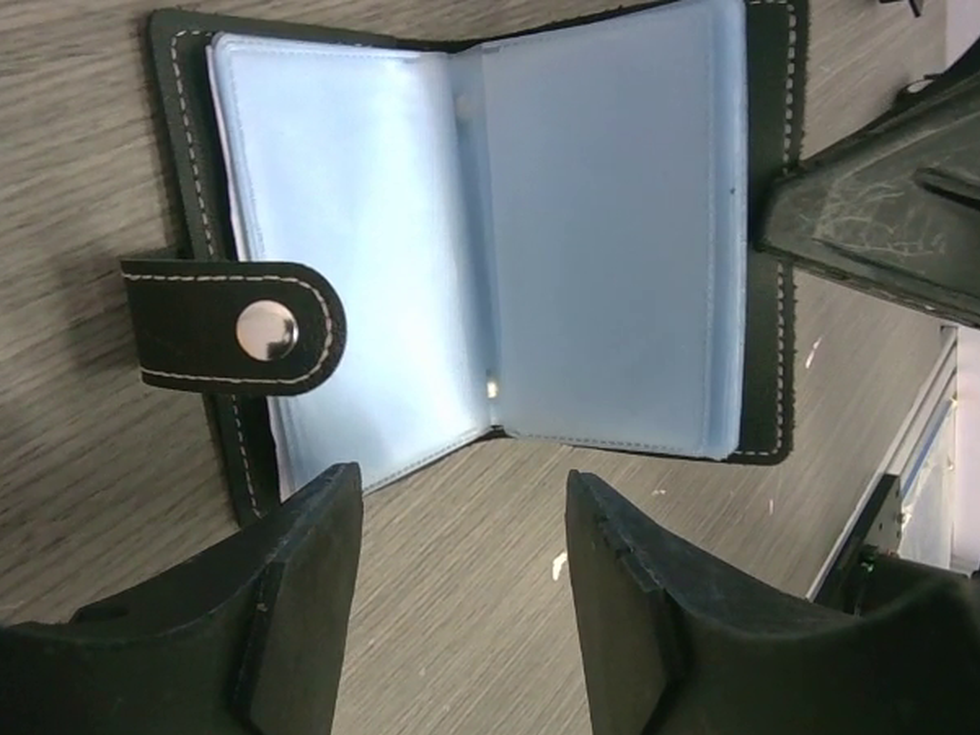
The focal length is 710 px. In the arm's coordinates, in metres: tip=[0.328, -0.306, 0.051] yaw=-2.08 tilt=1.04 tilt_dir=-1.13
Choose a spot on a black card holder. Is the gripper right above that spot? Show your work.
Black card holder: pixel (181, 31)
Where the gripper would land: (366, 458)
Error right in the image: about -0.043 m
Error up in the image: about 0.087 m
Image right, in the arm's axes = (cos(yaw), sin(yaw)) = (cos(-2.08), sin(-2.08)) = (-0.487, -0.873)
Image up, in the arm's axes = (-sin(yaw), cos(yaw)) = (0.873, -0.487)
Move = error right * image right + error up * image up = -0.043 * (-0.487, -0.873) + 0.087 * (0.873, -0.487) = (0.097, -0.005) m
Goal = tip + move = (0.328, -0.306) + (0.097, -0.005) = (0.425, -0.311) m
Distance to move = sqrt(0.097^2 + (-0.005)^2) = 0.097 m
Lined up (within 0.02 m)? 0.097 >= 0.02, so no
